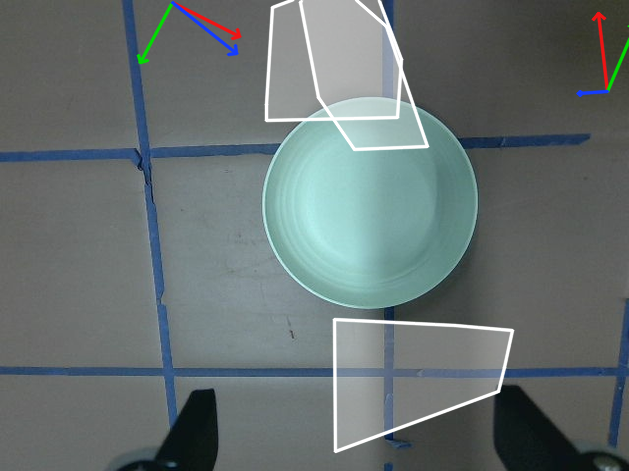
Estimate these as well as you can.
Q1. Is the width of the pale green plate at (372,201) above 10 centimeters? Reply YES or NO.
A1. YES

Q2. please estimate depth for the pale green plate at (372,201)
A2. It's 44.7 centimeters away.

